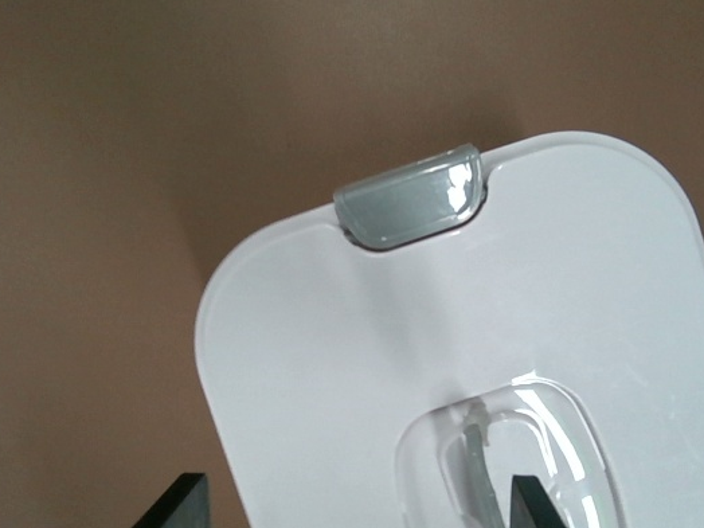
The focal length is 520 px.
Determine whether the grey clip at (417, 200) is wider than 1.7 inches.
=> no
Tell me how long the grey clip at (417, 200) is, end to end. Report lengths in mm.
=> 62 millimeters, roughly.
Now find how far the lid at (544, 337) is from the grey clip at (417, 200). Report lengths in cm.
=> About 8.3 centimeters apart.
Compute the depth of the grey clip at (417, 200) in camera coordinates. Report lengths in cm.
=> 22.3 centimeters, roughly.
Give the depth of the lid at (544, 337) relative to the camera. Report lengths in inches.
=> Looks like 9.1 inches.
